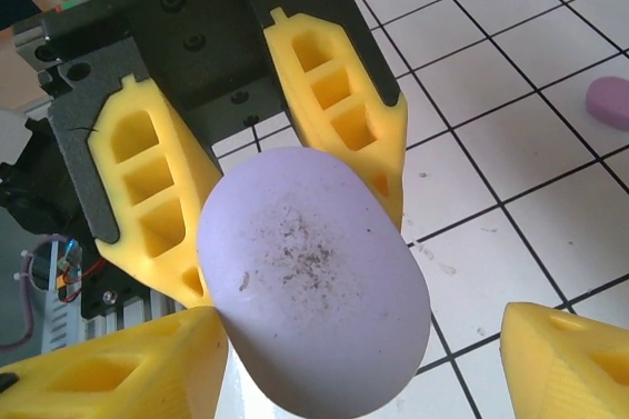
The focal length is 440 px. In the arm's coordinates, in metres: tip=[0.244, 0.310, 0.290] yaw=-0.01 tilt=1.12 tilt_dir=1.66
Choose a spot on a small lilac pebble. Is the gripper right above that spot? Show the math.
Small lilac pebble: at (622, 103)
Where the gripper would land: (363, 328)
Offset right in the image ≈ 0.197 m
Offset up in the image ≈ 0.257 m
Image right, in the arm's axes = (cos(yaw), sin(yaw)) = (cos(-0.01), sin(-0.01)) = (1.000, -0.010)
Image up, in the arm's axes = (-sin(yaw), cos(yaw)) = (0.010, 1.000)
Move = offset right × image right + offset up × image up = 0.197 × (1.000, -0.010) + 0.257 × (0.010, 1.000) = (0.200, 0.255) m
Target = tip + move = (0.244, 0.310) + (0.200, 0.255) = (0.444, 0.565) m
Length of the move = √(0.200² + 0.255²) = 0.324 m
Lined up (within 0.02 m)? 0.324 ≥ 0.02, so no
